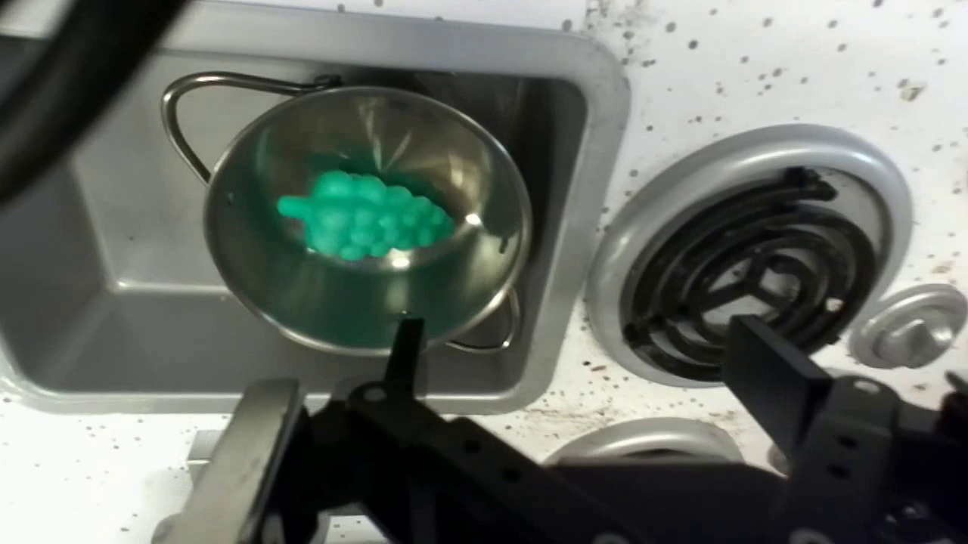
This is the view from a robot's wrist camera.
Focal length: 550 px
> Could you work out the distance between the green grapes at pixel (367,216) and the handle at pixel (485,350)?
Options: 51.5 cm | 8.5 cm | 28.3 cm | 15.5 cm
8.5 cm
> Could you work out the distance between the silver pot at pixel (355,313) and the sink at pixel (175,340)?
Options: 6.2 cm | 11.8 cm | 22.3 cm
11.8 cm
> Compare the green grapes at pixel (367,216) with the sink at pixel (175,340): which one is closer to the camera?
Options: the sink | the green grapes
the green grapes
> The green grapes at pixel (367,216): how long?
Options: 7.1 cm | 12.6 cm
7.1 cm
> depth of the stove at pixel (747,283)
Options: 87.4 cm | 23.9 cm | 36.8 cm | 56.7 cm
23.9 cm
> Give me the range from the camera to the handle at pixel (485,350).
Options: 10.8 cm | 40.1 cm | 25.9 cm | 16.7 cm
25.9 cm
